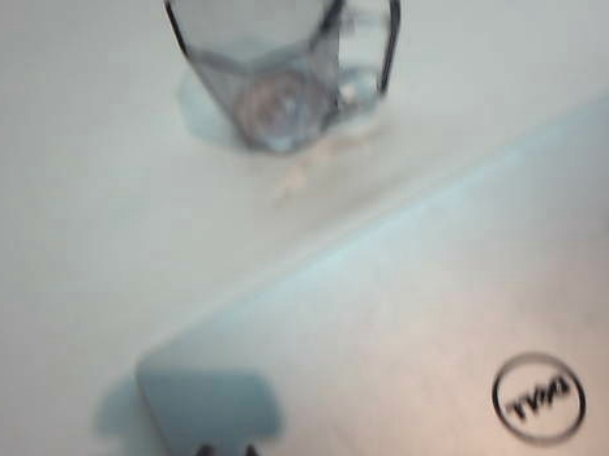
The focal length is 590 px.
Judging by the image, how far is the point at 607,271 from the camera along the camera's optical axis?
0.292 m

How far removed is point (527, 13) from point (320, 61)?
0.522 ft

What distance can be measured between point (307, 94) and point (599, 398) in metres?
0.203

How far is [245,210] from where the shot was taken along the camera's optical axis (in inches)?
13.63

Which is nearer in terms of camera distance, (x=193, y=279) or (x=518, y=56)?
(x=193, y=279)

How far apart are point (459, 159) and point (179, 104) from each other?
17.7 cm

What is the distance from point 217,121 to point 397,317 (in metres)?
0.167

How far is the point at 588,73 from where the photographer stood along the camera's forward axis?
0.353 meters

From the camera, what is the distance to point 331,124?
360 millimetres

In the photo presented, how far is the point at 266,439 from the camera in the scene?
281 mm

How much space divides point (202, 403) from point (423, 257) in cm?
13.2

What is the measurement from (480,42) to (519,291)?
16.3cm

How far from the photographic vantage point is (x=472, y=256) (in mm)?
301

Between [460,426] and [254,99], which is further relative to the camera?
[254,99]

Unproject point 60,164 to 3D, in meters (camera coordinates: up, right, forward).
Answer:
(0.040, -0.154, 0.371)

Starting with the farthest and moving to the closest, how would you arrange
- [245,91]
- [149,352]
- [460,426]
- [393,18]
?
[393,18] > [149,352] > [245,91] > [460,426]

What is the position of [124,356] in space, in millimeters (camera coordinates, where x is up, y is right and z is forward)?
(-71, -99, 324)

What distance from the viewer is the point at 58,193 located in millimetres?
364

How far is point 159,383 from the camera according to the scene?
0.967 feet

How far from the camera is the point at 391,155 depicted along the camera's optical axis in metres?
0.348

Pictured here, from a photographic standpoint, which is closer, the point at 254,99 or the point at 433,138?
the point at 254,99

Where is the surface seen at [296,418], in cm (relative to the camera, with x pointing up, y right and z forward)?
(-9.1, -0.4, 28.3)

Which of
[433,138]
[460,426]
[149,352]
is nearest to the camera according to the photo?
[460,426]
